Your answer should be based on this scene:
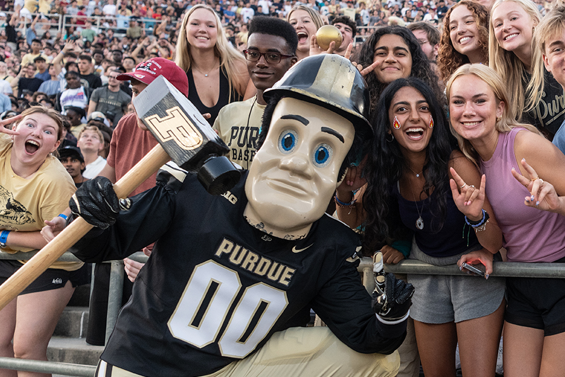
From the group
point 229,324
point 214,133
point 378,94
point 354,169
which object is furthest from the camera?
point 378,94

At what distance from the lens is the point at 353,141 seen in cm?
218

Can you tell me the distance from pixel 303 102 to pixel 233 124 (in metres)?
1.13

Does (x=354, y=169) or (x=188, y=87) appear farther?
(x=188, y=87)

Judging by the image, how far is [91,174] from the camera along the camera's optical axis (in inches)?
210

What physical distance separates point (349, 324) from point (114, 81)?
6.29 m

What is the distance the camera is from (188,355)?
2.05 meters

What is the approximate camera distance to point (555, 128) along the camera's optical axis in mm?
2947

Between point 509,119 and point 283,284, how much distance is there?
1.30 meters

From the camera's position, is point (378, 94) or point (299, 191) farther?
point (378, 94)

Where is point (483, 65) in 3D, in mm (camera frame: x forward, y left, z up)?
(2656, -921, 564)

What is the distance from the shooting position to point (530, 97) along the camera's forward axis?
9.80 ft

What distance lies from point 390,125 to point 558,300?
3.36ft

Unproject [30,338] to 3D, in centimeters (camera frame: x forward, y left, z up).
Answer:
(300, 132, -78)

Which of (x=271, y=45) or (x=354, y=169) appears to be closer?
(x=354, y=169)

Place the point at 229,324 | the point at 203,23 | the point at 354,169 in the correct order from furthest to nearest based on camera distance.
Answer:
the point at 203,23 → the point at 354,169 → the point at 229,324

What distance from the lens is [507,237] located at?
2583 millimetres

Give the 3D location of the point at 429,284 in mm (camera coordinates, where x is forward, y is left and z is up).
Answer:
(2686, -680, -446)

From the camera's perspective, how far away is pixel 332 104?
2.01 m

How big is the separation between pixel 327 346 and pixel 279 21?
1.88 meters

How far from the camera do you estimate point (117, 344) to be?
2077 mm

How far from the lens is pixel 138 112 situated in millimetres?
1820

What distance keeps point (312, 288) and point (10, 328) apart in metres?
1.96
